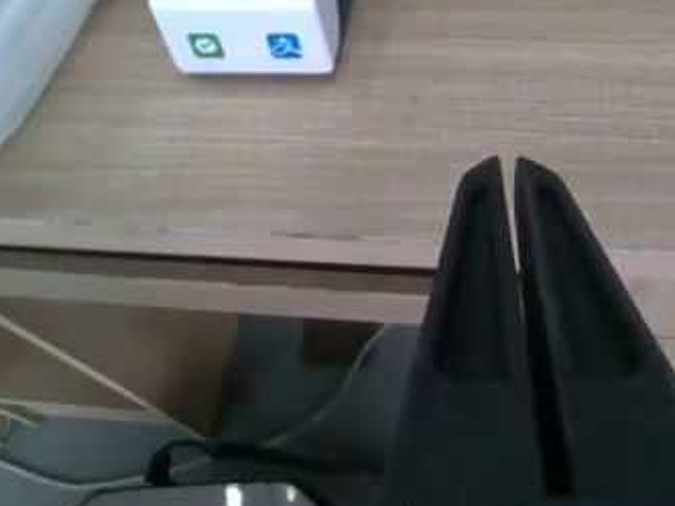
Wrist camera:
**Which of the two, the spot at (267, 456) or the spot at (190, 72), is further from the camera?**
the spot at (267, 456)

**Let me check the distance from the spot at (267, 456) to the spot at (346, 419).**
approximately 12.6 centimeters

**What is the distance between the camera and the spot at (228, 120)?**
approximately 39.5 centimeters

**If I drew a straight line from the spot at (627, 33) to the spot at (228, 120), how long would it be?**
approximately 24.6 centimeters

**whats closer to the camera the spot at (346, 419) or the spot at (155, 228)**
the spot at (155, 228)

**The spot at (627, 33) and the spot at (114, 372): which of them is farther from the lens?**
the spot at (114, 372)

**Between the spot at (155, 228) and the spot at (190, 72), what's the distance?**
approximately 10.4 centimeters

